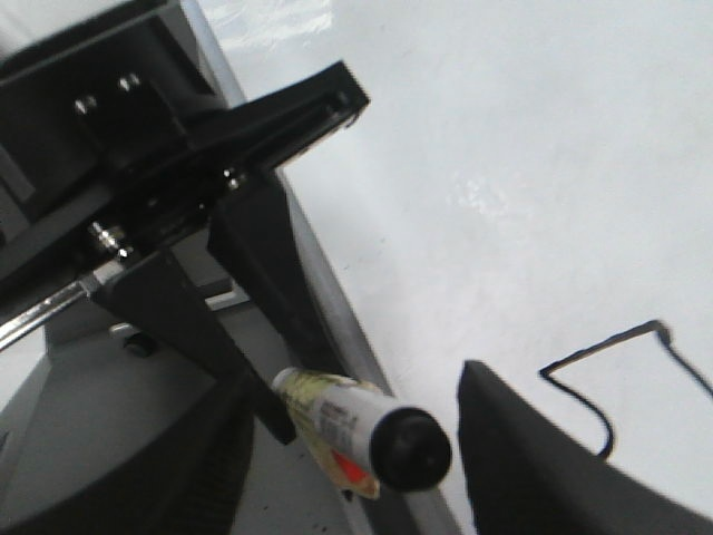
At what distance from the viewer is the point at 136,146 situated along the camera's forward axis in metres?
0.140

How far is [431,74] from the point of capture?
1.193 feet

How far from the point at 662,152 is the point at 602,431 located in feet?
0.436

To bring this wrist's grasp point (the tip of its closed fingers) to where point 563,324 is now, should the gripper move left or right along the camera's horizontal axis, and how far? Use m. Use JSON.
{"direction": "right", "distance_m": 0.098}

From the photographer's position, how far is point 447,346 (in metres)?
0.305

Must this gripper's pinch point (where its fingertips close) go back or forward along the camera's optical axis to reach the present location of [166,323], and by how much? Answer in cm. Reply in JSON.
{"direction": "forward", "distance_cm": 3.1}

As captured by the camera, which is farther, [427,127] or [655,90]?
[427,127]

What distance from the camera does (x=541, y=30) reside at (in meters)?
0.318

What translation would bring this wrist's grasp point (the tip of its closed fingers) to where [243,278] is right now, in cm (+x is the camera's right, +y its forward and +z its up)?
(-3.9, 5.8, 2.5)

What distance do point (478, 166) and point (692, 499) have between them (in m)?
0.193

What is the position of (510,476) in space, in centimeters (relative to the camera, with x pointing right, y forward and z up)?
(2.3, 8.4, -3.4)

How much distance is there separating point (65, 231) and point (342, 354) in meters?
0.220

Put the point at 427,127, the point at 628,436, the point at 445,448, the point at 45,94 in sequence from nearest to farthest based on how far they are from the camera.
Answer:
the point at 445,448 → the point at 45,94 → the point at 628,436 → the point at 427,127

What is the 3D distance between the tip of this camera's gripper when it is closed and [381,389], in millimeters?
210

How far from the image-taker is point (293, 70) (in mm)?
462

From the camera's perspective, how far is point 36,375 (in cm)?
45.3

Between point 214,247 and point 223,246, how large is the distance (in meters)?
0.010

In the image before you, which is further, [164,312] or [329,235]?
[329,235]

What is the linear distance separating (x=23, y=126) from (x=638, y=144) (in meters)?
0.256

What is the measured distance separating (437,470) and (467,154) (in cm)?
25.7

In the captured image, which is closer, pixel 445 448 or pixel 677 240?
pixel 445 448

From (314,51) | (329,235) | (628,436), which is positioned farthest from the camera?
(314,51)

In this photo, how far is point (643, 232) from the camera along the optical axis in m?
0.256

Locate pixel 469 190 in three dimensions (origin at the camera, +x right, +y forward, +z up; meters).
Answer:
(0.064, 0.322, 0.039)

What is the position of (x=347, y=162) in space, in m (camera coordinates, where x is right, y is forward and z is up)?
(-0.010, 0.395, 0.068)

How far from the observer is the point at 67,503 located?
6.7 centimetres

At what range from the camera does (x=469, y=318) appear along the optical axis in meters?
0.300
